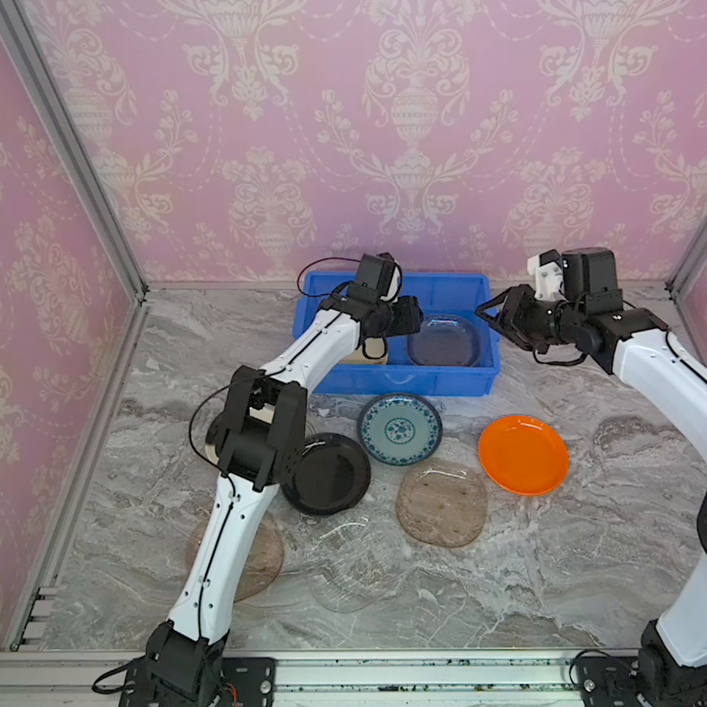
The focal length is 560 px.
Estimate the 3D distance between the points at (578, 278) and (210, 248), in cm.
79.1
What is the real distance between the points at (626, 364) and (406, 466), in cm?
44.1
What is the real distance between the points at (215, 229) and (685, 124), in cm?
90.2
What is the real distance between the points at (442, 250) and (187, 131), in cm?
54.6
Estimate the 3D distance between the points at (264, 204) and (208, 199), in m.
0.109
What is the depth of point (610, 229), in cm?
116.5
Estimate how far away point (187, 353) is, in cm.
112.9
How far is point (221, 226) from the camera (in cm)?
115.7
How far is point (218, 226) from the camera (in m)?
1.160
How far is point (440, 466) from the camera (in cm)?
95.8
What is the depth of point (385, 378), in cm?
104.7
